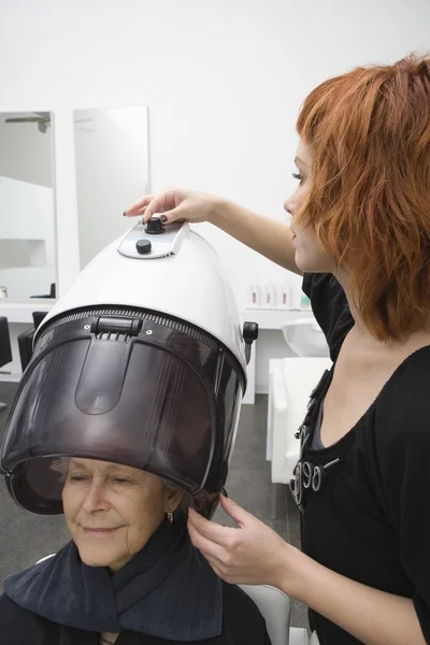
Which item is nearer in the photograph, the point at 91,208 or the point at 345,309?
the point at 345,309

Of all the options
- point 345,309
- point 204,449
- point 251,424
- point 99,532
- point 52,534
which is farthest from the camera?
point 251,424

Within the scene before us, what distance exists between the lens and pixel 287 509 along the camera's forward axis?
91.2 inches

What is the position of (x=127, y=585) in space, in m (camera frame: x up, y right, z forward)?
(-0.44, -0.15, 0.80)

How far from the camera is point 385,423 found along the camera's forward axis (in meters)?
0.61

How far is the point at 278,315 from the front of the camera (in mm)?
3631

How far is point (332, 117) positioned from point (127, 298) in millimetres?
371

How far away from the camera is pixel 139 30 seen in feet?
11.6

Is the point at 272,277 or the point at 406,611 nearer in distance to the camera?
the point at 406,611

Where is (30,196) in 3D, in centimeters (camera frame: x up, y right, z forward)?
(104, -152, 391)

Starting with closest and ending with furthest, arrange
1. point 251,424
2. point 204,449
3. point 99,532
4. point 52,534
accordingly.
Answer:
point 204,449
point 99,532
point 52,534
point 251,424

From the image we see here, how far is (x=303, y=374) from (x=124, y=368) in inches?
74.3

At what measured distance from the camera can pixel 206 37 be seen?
350 centimetres

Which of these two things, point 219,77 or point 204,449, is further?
point 219,77

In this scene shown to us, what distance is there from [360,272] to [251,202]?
3.18m

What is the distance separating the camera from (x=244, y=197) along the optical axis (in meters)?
3.72

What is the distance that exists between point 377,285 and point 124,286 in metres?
0.36

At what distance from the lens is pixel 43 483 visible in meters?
0.82

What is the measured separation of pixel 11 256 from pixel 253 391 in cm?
234

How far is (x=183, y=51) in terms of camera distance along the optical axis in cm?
354

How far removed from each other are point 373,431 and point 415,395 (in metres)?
0.08

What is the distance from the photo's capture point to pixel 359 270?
674 mm

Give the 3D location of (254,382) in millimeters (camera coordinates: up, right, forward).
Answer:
(-487, 320, 3865)
